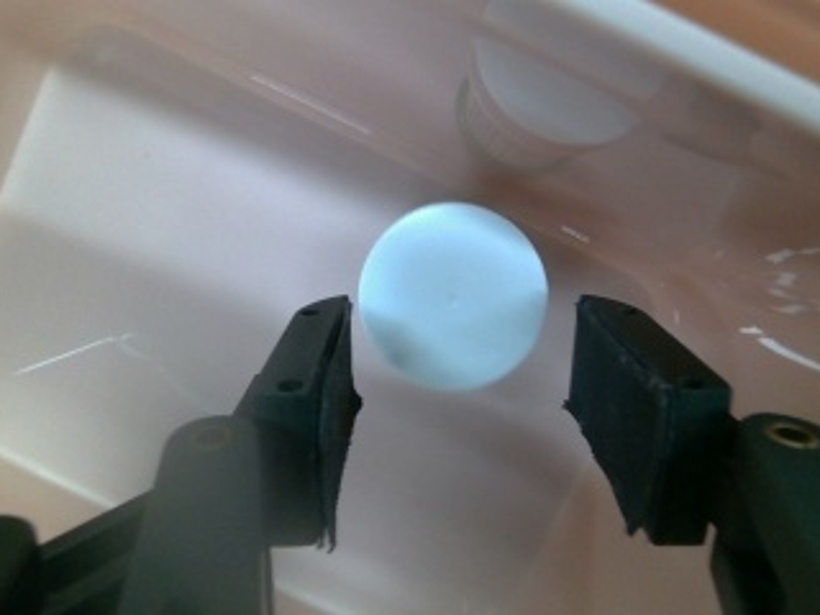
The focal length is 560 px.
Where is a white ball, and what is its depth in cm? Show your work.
Position in the image: (454, 278)
Edge pixels: (388, 229), (518, 359)
Size in pixels = √((518 - 388)² + (359 - 229)²) = 184 px
Real size ≈ 3.8 cm
Depth = focal length · real size / size in pixels = 560 · 3.8 / 184 = 11.6 cm
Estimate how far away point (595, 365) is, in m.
0.093
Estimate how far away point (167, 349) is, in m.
0.179
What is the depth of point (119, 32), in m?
0.166
